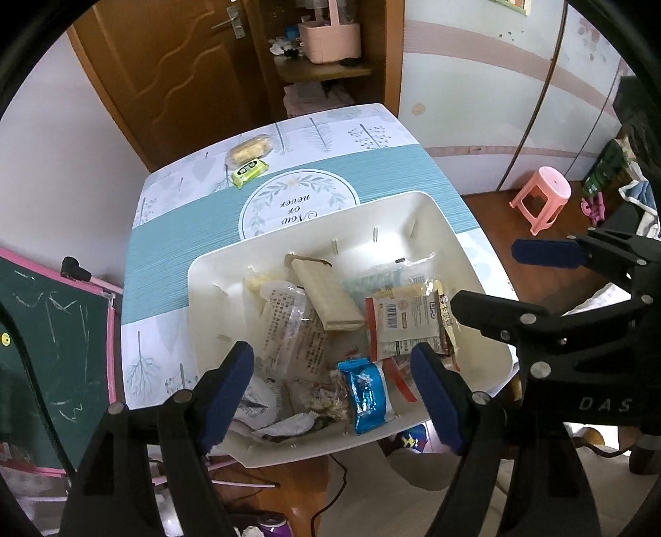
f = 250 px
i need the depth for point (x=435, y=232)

30.1 cm

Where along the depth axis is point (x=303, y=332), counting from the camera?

26.2 cm

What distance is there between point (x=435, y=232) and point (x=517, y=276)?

108.2 cm

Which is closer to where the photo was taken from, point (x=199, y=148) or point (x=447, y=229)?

point (x=447, y=229)

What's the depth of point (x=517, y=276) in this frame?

101.9 cm

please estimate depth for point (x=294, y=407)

27.0 cm

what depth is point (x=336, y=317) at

25.0 cm

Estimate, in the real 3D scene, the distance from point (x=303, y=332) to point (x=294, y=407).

9.6 cm

